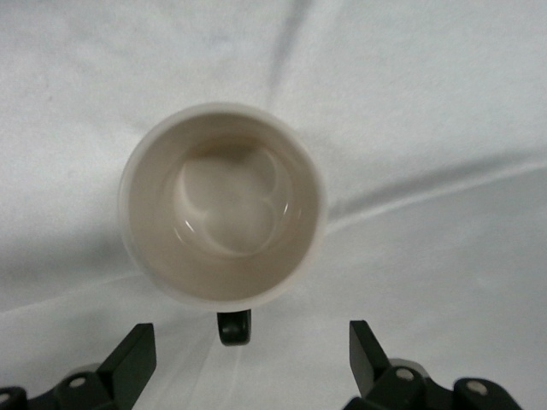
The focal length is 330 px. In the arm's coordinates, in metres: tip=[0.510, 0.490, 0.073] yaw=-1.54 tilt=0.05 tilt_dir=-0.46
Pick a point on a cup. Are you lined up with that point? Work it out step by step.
Cup: at (220, 201)
Going straight down, the gripper lands at: (253, 325)
Gap right in the picture ≈ -0.024 m
Gap up in the picture ≈ 0.059 m
Picture right, in the arm's axes = (cos(yaw), sin(yaw)) = (cos(-1.54), sin(-1.54)) = (0.031, -1.000)
Picture up, in the arm's axes = (-sin(yaw), cos(yaw)) = (1.000, 0.031)
Move = gap right * picture right + gap up * picture up = -0.024 * (0.031, -1.000) + 0.059 * (1.000, 0.031) = (0.058, 0.026) m
New position = tip + move = (0.510, 0.490) + (0.058, 0.026) = (0.568, 0.516) m
Distance to move = sqrt(0.058^2 + 0.026^2) = 0.064 m
Lined up (within 0.02 m)? 0.064 >= 0.02, so no
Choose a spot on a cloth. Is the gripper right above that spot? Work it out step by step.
Cloth: at (414, 100)
Going straight down, the gripper lands at: (253, 325)
Gap right in the picture ≈ 0.116 m
Gap up in the picture ≈ 0.129 m
Picture right, in the arm's axes = (cos(yaw), sin(yaw)) = (cos(-1.54), sin(-1.54)) = (0.031, -1.000)
Picture up, in the arm's axes = (-sin(yaw), cos(yaw)) = (1.000, 0.031)
Move = gap right * picture right + gap up * picture up = 0.116 * (0.031, -1.000) + 0.129 * (1.000, 0.031) = (0.133, -0.112) m
New position = tip + move = (0.510, 0.490) + (0.133, -0.112) = (0.643, 0.378) m
Distance to move = sqrt(0.133^2 + (-0.112)^2) = 0.174 m
Lined up (within 0.02 m)? 0.174 >= 0.02, so no
